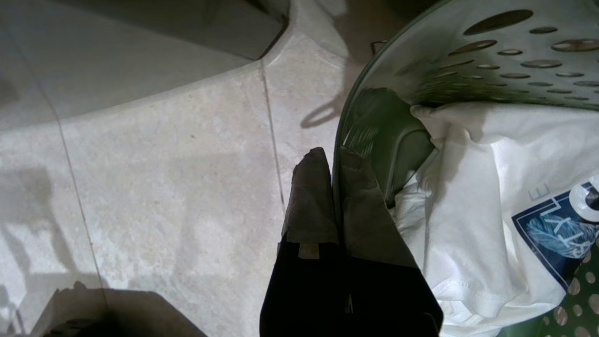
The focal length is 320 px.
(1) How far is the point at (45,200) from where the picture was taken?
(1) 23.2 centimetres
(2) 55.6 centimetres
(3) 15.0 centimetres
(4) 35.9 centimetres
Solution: 2
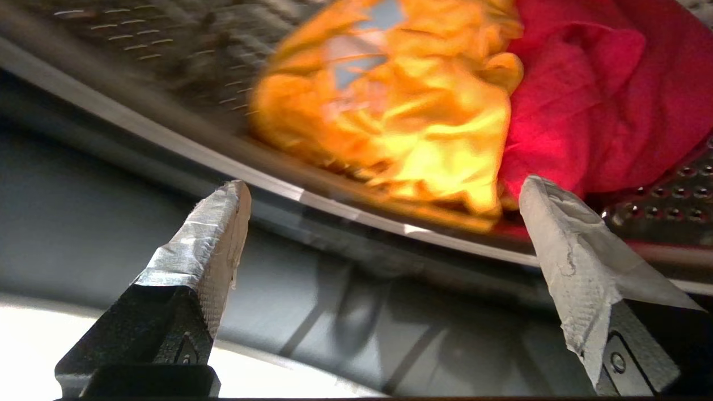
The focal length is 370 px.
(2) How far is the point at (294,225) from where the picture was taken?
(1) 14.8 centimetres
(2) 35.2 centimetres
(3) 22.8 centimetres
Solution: 3
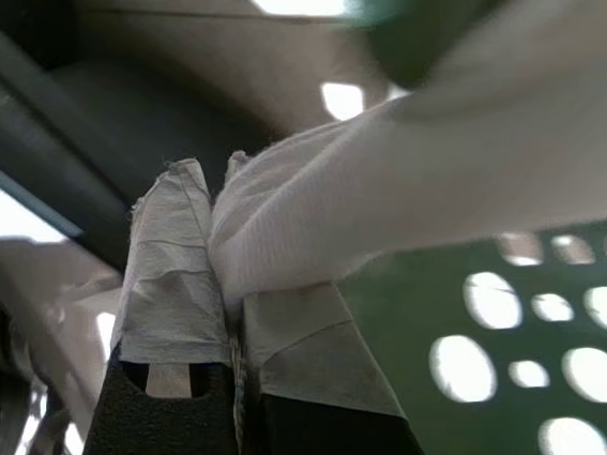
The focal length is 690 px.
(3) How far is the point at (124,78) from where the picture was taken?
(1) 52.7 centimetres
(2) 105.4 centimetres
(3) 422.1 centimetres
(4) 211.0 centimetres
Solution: 1
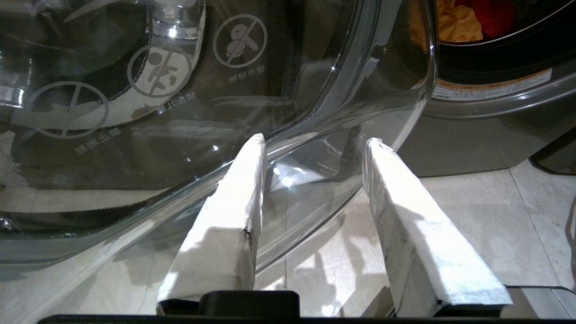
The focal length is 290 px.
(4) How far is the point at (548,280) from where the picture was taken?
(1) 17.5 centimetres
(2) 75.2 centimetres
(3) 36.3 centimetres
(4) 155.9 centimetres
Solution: 2
